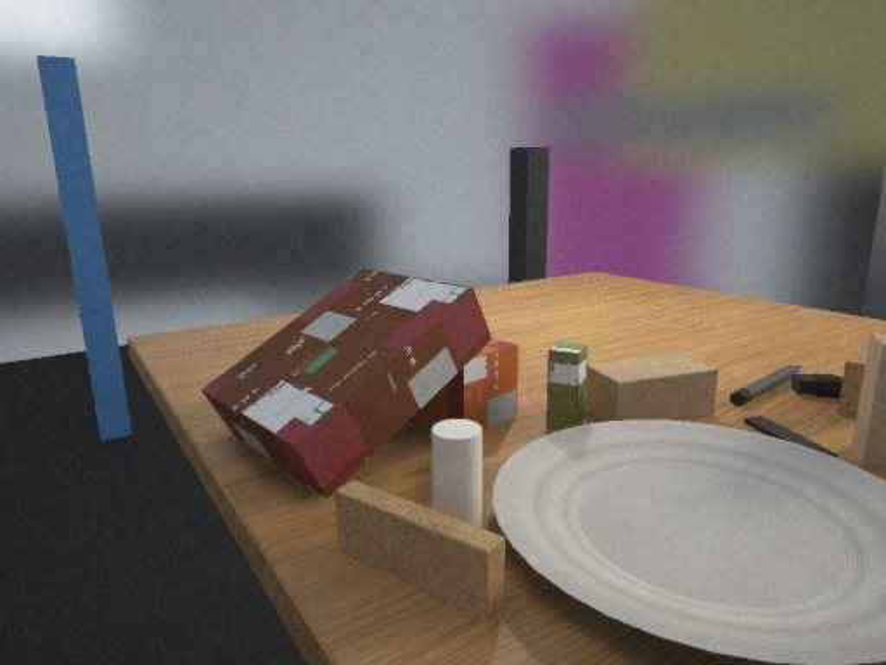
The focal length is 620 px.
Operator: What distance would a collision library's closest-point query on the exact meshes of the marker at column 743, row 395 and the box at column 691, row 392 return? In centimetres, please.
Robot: 3
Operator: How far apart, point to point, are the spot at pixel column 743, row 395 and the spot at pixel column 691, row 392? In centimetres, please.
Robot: 6
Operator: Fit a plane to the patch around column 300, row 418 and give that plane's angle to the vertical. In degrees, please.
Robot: 64
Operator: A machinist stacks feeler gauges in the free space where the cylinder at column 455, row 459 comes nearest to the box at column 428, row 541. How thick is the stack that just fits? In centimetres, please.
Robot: 2
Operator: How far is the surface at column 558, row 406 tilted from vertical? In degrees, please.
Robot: 0
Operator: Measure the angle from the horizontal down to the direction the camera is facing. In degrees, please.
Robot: 15
